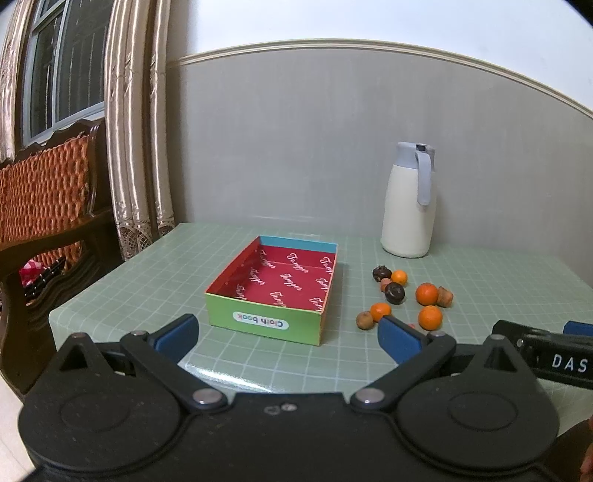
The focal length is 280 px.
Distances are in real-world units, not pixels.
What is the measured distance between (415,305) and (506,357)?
1.288 feet

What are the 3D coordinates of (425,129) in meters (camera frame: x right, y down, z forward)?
(0.357, -0.317, 0.618)

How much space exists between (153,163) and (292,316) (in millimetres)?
651

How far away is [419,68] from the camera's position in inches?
21.93

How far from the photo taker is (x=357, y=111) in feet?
2.110

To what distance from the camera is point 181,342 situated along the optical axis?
0.361 ft

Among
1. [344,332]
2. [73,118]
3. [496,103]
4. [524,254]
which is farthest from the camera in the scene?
[73,118]

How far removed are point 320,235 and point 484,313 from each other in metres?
0.467

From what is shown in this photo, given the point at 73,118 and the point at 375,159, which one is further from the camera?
the point at 73,118

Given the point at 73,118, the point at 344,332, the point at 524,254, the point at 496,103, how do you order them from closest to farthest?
the point at 344,332 → the point at 496,103 → the point at 524,254 → the point at 73,118

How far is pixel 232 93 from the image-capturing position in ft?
2.263

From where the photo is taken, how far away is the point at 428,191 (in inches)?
19.58

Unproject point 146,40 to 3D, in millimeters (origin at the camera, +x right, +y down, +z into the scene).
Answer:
(-434, -631, 563)

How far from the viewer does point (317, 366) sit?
1.027 ft

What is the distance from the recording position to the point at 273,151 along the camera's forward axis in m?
0.732

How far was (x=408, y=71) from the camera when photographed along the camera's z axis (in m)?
0.568

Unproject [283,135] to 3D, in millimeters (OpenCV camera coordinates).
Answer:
(-20, -313, 709)

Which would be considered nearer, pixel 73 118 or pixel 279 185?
pixel 279 185

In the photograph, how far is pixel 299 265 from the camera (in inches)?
22.17

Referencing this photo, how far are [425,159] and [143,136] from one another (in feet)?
2.446

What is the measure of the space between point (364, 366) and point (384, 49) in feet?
2.415

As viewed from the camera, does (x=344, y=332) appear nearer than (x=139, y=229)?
Yes

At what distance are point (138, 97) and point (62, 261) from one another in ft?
1.982
